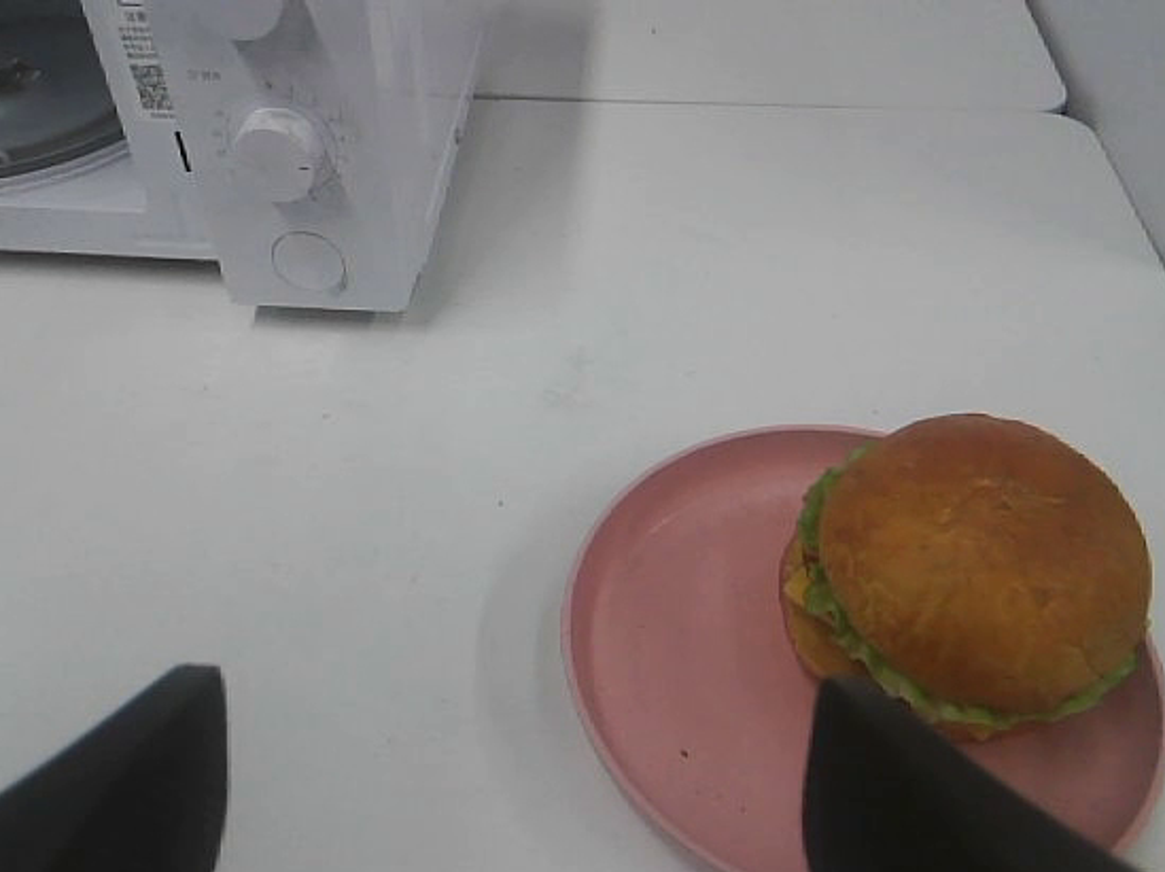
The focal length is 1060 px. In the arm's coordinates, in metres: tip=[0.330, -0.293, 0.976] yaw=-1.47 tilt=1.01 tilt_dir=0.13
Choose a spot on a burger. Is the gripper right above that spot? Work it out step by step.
Burger: pixel (972, 569)
Spot straight below the gripper: below the image
Gap right in the image ≈ 0.115 m
Gap up in the image ≈ 0.100 m
Image right, in the arm's axes = (cos(yaw), sin(yaw)) = (cos(-1.47), sin(-1.47)) = (0.101, -0.995)
Image up, in the arm's axes = (-sin(yaw), cos(yaw)) = (0.995, 0.101)
Move = gap right · image right + gap up · image up = 0.115 · (0.101, -0.995) + 0.100 · (0.995, 0.101) = (0.111, -0.104) m
Goal = tip + move = (0.330, -0.293) + (0.111, -0.104) = (0.441, -0.397) m
Length of the move = √(0.111² + (-0.104)²) = 0.152 m
Lined up (within 0.02 m)? 0.152 ≥ 0.02, so no
